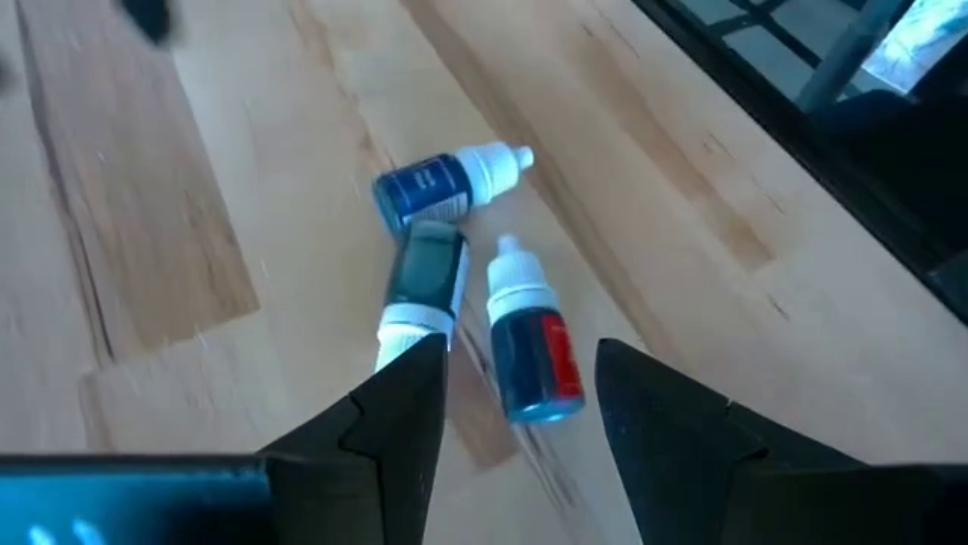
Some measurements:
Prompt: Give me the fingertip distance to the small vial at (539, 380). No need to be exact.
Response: 5 millimeters

